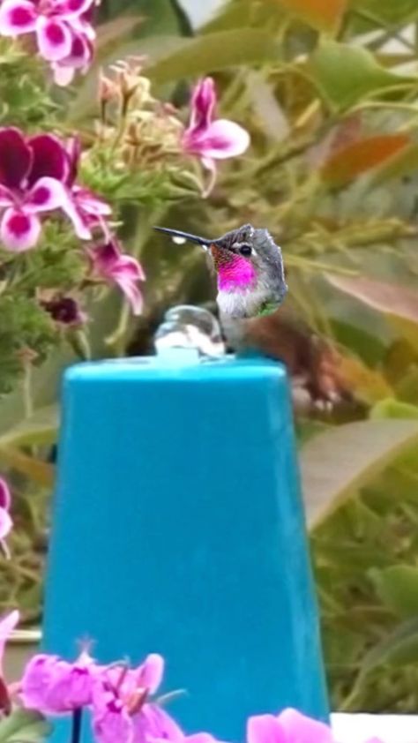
A grasp on the birdbath fountain requires a jaw opening of about eighty-eight millimetres.
Relative to the camera, the perched bird sits at a depth of six hundred sixty-two millimetres.
